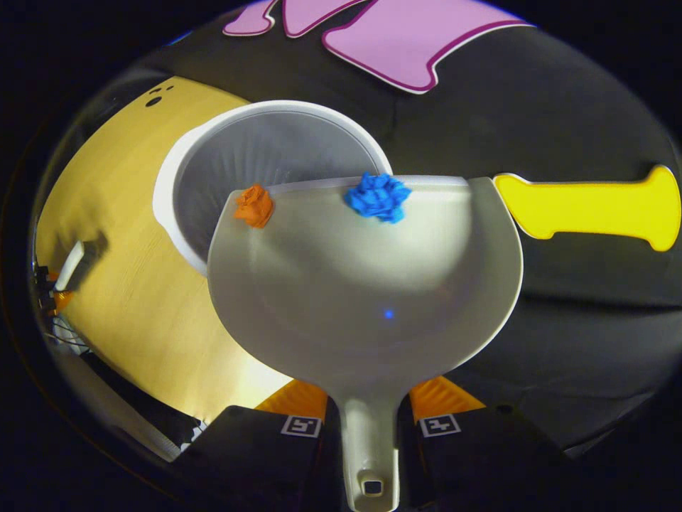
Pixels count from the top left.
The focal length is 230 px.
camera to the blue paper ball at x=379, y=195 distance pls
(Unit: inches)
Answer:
Around 6 in.
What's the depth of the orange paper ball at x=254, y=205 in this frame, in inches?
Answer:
6 in from the camera.
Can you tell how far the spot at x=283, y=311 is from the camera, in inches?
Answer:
Depth: 6 in.
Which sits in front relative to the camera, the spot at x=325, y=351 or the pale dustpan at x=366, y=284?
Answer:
The spot at x=325, y=351.
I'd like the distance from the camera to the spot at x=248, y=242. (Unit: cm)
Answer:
The camera is 17 cm from the spot at x=248, y=242.
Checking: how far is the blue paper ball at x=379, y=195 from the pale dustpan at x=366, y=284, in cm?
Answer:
I get 7 cm.
